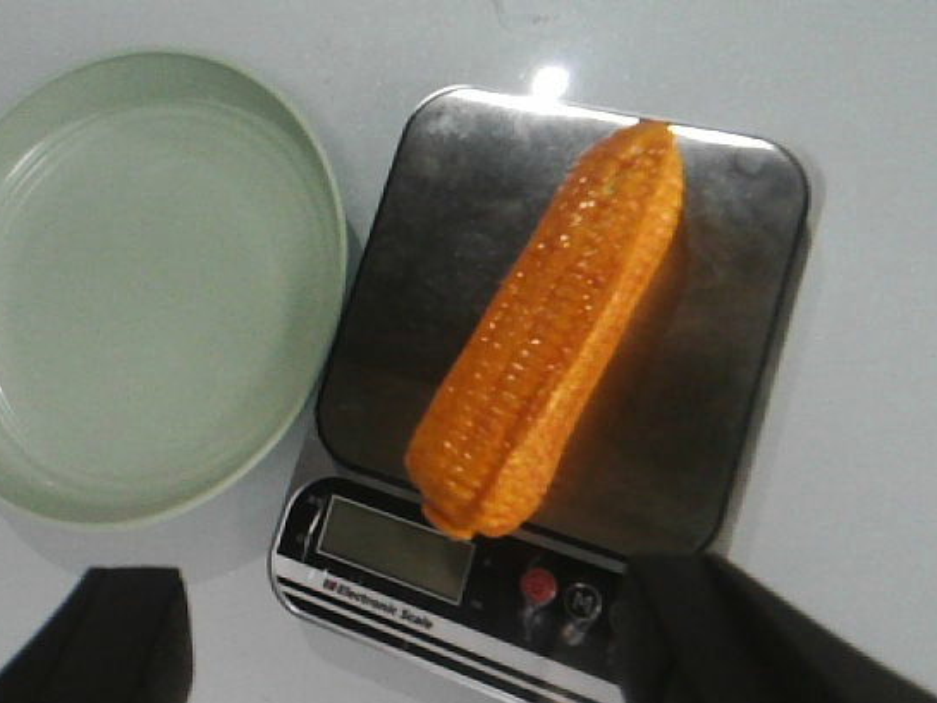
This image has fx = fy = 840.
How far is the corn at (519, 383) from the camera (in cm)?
24.7
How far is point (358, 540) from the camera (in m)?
0.299
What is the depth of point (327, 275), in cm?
32.7
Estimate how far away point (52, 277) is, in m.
0.373
